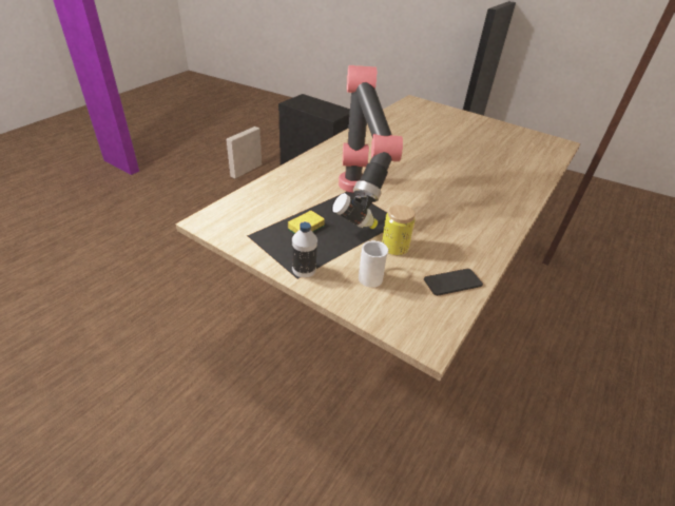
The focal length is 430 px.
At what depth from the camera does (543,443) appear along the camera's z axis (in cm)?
165.2

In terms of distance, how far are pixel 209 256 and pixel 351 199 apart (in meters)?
1.365

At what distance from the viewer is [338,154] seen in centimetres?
175.5

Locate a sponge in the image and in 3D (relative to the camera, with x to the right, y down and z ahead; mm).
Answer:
(307,216), at (-95, -115, 1348)

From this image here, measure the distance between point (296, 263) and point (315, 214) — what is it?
261mm

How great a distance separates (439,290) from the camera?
3.797 feet

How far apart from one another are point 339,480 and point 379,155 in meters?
1.120

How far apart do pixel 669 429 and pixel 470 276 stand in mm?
1273

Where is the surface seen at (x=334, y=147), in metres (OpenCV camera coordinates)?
(-0.011, -0.448, 1.806)

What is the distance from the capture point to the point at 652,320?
2194mm

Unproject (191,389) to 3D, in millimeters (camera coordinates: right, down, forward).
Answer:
(-594, 556, 1738)

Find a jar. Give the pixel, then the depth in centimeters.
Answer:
(399,229), 120.7 centimeters

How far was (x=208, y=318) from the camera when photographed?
6.657 feet

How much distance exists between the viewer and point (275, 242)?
128.5cm

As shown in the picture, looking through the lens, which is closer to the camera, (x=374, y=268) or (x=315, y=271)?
(x=374, y=268)

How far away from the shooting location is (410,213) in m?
1.214

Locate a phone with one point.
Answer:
[452,281]

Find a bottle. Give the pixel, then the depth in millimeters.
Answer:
(304, 251), 1116 millimeters

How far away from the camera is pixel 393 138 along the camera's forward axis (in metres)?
1.293

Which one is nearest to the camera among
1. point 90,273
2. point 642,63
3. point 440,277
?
point 440,277

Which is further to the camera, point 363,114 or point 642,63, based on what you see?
point 642,63
